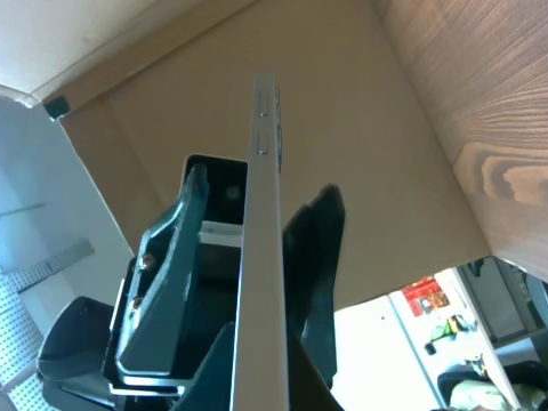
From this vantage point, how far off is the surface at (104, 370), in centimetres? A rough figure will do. 15cm or so.
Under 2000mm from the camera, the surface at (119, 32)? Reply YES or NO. YES.
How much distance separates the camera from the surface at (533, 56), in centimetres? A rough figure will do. 36cm, roughly.
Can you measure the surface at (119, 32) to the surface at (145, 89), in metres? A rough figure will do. Around 0.14m.
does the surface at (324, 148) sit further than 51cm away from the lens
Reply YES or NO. YES.
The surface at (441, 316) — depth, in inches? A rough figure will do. The camera is 78in from the surface at (441, 316).
